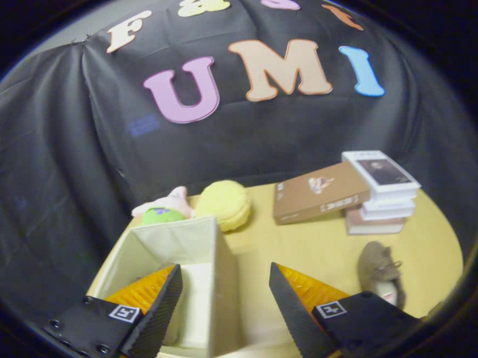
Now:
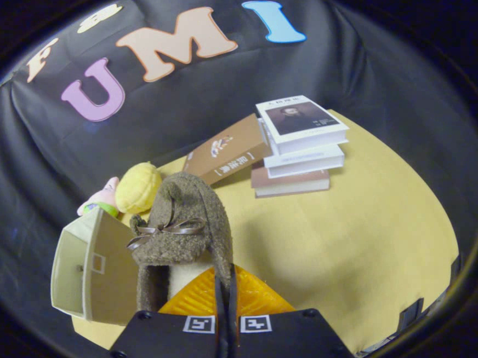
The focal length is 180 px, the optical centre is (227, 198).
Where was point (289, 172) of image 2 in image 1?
[378, 216]
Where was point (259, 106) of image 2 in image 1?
[346, 154]
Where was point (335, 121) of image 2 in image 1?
[409, 180]
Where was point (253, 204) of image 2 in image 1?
[347, 240]
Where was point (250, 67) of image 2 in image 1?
[339, 114]
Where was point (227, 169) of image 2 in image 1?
[331, 206]
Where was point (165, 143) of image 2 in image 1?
[242, 166]
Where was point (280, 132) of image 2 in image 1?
[378, 183]
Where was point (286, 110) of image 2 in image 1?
[373, 163]
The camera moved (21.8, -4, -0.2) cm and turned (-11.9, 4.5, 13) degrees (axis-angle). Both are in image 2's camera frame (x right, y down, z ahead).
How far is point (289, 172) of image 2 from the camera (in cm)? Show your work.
Match in image 1: (378, 216)
Lens distortion: too large to triangulate
Depth by eye ≈ 36.0 cm
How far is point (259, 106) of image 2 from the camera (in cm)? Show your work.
Match in image 1: (346, 154)
Lens distortion: too large to triangulate
Depth by eye ≈ 50.2 cm
